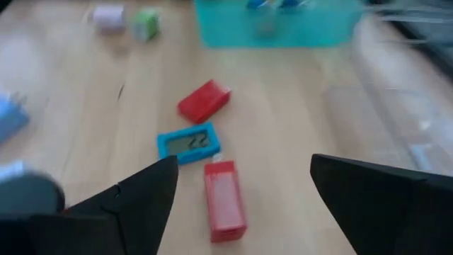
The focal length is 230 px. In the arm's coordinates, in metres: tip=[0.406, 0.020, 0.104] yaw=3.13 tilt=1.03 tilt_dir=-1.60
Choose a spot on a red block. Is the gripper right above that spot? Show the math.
Red block: at (225, 207)
Spot straight below the gripper: (235, 219)
Offset right in the image ≈ -0.008 m
Offset up in the image ≈ 0.008 m
Image right, in the arm's axes = (cos(yaw), sin(yaw)) = (cos(3.13), sin(3.13)) = (-1.000, 0.012)
Image up, in the arm's axes = (-sin(yaw), cos(yaw)) = (-0.012, -1.000)
Move = offset right · image right + offset up · image up = -0.008 · (-1.000, 0.012) + 0.008 · (-0.012, -1.000) = (0.008, -0.008) m
New position = tip + move = (0.406, 0.020) + (0.008, -0.008) = (0.414, 0.012) m
Distance to move = √(0.008² + (-0.008)²) = 0.011 m
Lined up (within 0.02 m)? 0.011 < 0.02, so yes
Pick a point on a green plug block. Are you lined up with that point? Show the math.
Green plug block: at (145, 29)
Spot straight below the gripper: (235, 219)
Offset right in the image ≈ -0.134 m
Offset up in the image ≈ 0.288 m
Image right, in the arm's axes = (cos(yaw), sin(yaw)) = (cos(3.13), sin(3.13)) = (-1.000, 0.012)
Image up, in the arm's axes = (-sin(yaw), cos(yaw)) = (-0.012, -1.000)
Move = offset right · image right + offset up · image up = -0.134 · (-1.000, 0.012) + 0.288 · (-0.012, -1.000) = (0.131, -0.290) m
New position = tip + move = (0.406, 0.020) + (0.131, -0.290) = (0.537, -0.270) m
Distance to move = √(0.131² + (-0.290)²) = 0.318 m
Lined up (within 0.02 m)? 0.318 ≥ 0.02, so no
